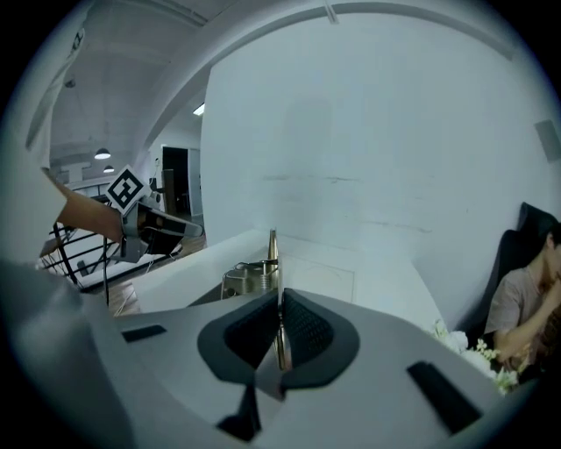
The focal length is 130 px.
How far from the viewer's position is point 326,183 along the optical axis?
0.531 metres

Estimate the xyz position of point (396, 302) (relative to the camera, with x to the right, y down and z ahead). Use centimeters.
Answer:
(30.0, 20.5, 25.4)

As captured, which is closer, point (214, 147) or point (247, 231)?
point (247, 231)

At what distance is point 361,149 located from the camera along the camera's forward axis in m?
0.432

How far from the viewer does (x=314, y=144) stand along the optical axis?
515 mm

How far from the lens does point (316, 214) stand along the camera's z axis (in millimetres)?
580

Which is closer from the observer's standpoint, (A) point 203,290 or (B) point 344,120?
(A) point 203,290

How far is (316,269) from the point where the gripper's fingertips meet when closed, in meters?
0.211

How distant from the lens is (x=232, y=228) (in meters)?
0.878

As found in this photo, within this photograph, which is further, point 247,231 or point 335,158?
point 247,231

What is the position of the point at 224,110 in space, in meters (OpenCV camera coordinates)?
(-0.400, -0.782, 0.704)

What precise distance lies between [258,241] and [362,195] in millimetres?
492

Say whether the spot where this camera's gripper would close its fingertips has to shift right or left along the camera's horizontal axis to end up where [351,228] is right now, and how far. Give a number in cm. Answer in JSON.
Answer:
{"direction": "right", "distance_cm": 29.6}

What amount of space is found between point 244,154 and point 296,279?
72.8cm

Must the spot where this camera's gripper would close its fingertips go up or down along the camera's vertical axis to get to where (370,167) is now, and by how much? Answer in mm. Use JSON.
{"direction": "up", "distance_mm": 270}

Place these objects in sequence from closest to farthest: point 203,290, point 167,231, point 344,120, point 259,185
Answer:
point 167,231 < point 203,290 < point 344,120 < point 259,185

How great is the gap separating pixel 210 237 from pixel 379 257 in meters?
1.177

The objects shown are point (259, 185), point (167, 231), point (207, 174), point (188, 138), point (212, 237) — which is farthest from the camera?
point (188, 138)

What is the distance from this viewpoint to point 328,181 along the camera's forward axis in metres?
0.525

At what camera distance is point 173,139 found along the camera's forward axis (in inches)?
119.97

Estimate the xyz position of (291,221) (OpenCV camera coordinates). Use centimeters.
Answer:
(4.2, -1.4, 64.8)

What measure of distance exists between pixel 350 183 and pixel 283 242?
38.5cm

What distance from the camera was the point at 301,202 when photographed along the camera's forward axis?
0.604m

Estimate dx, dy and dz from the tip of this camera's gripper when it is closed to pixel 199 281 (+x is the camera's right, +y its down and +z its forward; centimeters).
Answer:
(-22.7, 10.9, 21.2)

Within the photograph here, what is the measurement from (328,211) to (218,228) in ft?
2.654

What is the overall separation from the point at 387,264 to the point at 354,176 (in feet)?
1.216

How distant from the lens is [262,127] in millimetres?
609
